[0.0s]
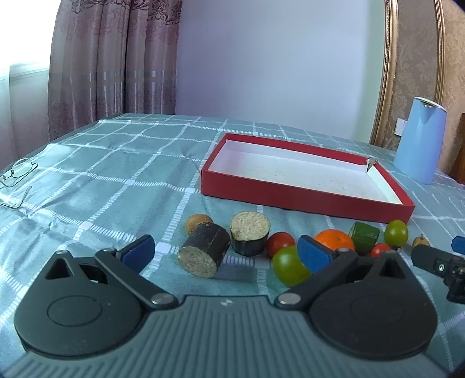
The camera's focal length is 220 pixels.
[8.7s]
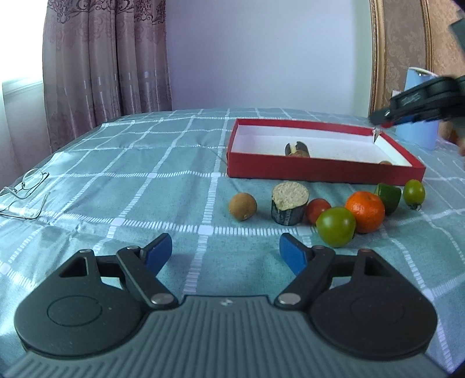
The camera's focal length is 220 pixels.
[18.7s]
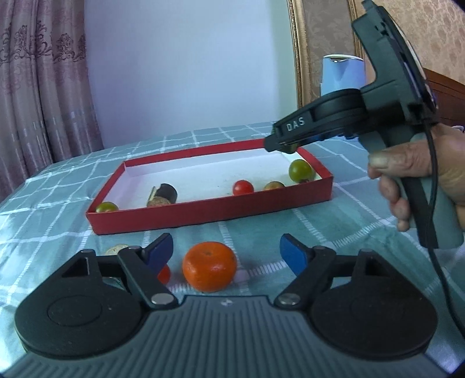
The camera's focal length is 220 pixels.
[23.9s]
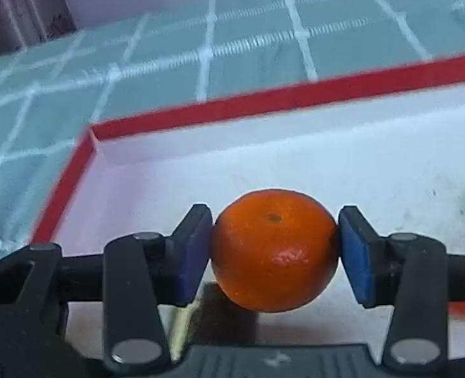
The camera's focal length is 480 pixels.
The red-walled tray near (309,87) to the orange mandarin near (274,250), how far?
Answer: Estimated: 6.6 inches.
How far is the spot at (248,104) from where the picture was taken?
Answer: I'd say 11.3 inches.
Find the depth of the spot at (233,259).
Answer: 5.4 inches, roughly.
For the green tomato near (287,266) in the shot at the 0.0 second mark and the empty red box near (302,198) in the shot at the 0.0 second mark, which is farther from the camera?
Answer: The empty red box lies farther out.
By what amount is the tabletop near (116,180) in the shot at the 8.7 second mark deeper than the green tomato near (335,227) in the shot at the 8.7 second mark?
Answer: The tabletop near (116,180) in the shot at the 8.7 second mark is 4.7 inches farther back.
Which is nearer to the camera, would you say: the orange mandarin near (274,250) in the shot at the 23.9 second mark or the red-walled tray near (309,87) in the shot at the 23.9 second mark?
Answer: The orange mandarin sits closer.
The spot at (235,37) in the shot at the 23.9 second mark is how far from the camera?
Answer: The spot at (235,37) in the shot at the 23.9 second mark sits about 17.4 inches away.
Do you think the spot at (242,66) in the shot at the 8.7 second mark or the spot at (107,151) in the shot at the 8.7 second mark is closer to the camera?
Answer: Looks like the spot at (107,151) in the shot at the 8.7 second mark.
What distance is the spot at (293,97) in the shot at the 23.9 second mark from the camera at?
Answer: Around 11.0 inches.
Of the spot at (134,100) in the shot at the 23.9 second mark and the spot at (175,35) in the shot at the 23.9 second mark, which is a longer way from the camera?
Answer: The spot at (175,35) in the shot at the 23.9 second mark is the more distant one.
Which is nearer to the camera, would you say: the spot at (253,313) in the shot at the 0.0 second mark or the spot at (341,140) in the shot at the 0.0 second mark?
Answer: The spot at (253,313) in the shot at the 0.0 second mark is closer to the camera.
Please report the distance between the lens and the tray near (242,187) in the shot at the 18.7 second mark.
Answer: It's about 10.9 inches away.
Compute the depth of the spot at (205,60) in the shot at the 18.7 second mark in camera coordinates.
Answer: The camera is 40.4 inches from the spot at (205,60) in the shot at the 18.7 second mark.
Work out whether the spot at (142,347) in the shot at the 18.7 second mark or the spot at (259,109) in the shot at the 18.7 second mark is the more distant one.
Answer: That would be the spot at (259,109) in the shot at the 18.7 second mark.
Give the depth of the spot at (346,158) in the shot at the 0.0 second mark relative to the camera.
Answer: About 15.6 inches.
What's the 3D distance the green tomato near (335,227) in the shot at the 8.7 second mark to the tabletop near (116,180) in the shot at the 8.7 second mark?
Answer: approx 10.7 inches
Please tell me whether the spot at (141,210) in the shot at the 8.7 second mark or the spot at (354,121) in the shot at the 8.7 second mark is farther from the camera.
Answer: The farther one is the spot at (354,121) in the shot at the 8.7 second mark.
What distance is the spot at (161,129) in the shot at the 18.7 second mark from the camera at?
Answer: Close to 47.6 inches.
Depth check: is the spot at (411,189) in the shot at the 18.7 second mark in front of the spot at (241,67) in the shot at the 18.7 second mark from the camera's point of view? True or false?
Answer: True
